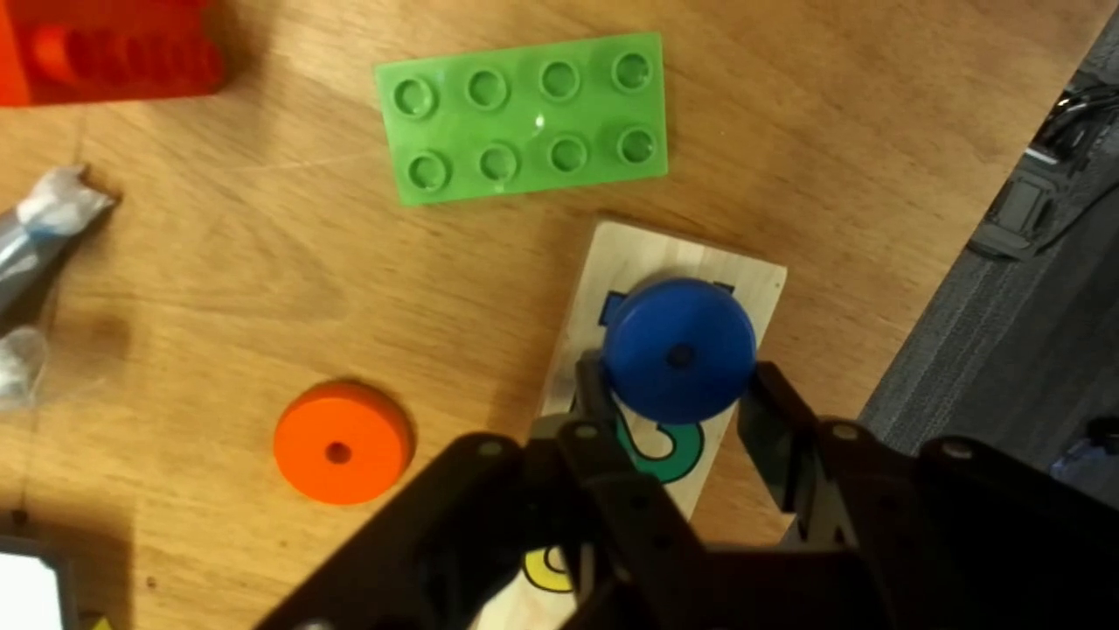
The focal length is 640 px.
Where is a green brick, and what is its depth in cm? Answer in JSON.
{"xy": [530, 119], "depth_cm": 14.6}
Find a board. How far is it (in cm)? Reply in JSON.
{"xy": [639, 256], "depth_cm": 16.4}
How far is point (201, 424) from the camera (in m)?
0.19
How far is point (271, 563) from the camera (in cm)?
20.9
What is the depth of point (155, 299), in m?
0.18
